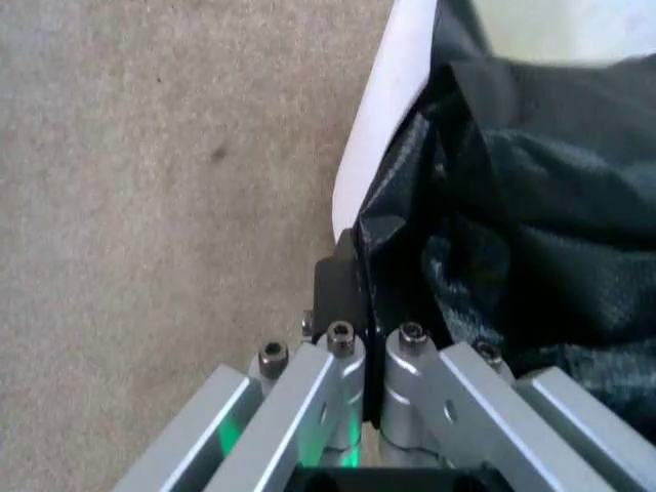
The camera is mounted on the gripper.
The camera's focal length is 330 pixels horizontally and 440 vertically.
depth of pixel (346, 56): 47.3 centimetres.
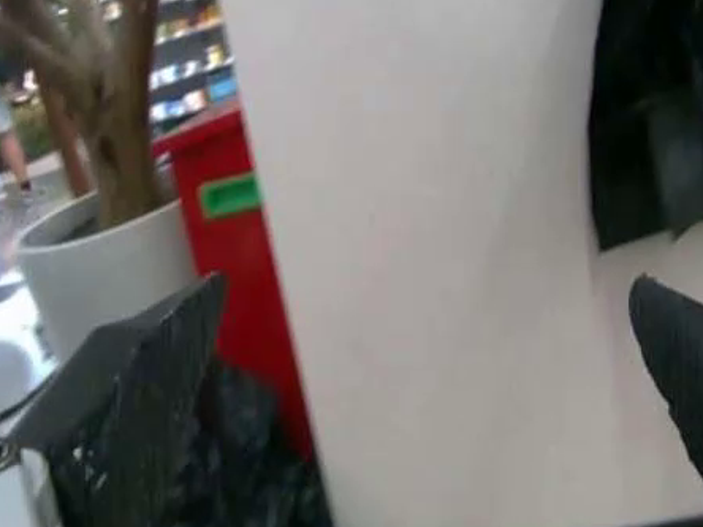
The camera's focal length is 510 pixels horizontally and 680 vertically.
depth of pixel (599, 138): 54.1 centimetres.
